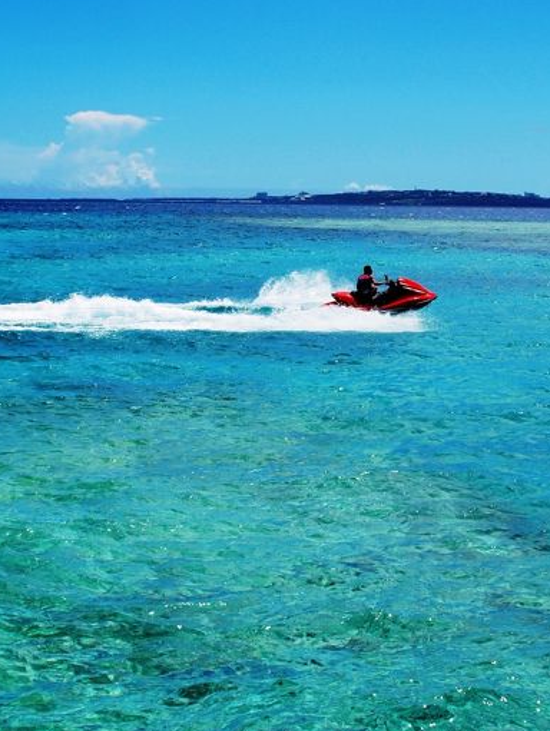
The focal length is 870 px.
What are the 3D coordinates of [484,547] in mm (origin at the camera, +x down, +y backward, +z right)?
(2345, -11522, 2731)

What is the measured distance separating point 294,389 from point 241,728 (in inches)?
533

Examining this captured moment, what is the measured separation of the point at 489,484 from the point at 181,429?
6.13 metres

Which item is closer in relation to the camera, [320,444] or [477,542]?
[477,542]

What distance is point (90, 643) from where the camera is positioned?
9.13 metres

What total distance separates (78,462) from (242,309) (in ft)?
69.8

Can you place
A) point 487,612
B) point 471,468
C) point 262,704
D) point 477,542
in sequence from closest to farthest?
point 262,704, point 487,612, point 477,542, point 471,468

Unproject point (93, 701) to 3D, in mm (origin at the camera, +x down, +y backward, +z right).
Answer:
(2944, -8134, -1588)

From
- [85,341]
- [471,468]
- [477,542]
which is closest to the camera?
[477,542]

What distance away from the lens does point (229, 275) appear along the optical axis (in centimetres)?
5202

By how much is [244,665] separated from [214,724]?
3.16 ft

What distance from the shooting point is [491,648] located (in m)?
8.95

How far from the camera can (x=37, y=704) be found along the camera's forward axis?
26.6 ft

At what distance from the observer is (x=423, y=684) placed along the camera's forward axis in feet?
27.4

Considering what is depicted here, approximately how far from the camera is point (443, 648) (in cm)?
895

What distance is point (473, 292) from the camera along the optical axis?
4537cm

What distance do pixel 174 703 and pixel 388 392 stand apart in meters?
13.3

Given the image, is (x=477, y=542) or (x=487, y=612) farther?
(x=477, y=542)

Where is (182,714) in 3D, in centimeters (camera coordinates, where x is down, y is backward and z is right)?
(299, -793, -79)

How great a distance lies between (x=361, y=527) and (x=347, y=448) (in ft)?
13.1

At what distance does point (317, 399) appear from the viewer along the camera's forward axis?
20.0 meters

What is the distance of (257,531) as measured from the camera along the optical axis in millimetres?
11977

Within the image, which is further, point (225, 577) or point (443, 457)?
point (443, 457)
